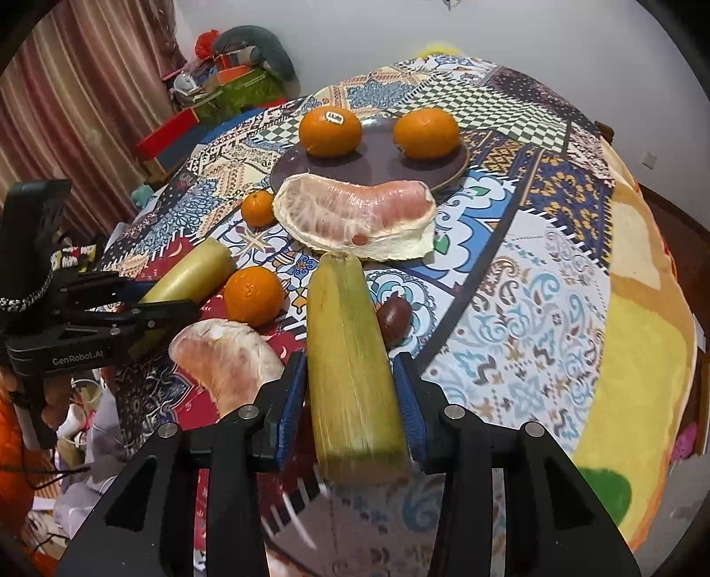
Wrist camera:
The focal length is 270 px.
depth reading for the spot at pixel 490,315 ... 13 centimeters
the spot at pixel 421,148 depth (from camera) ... 21 centimeters
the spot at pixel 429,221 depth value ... 16 centimeters
